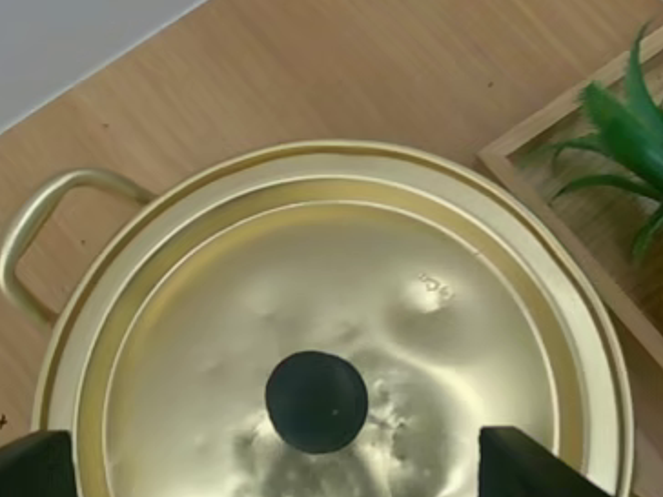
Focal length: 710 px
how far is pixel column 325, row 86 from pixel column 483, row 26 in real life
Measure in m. around 0.077 m
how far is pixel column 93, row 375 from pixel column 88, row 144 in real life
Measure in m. around 0.143 m
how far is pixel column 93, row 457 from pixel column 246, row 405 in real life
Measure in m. around 0.049 m
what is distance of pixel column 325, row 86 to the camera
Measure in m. around 0.322 m
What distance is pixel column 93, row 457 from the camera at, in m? around 0.207 m
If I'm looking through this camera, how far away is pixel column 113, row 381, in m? around 0.215 m
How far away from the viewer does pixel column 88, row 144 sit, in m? around 0.323 m
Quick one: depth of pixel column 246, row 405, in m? around 0.203 m
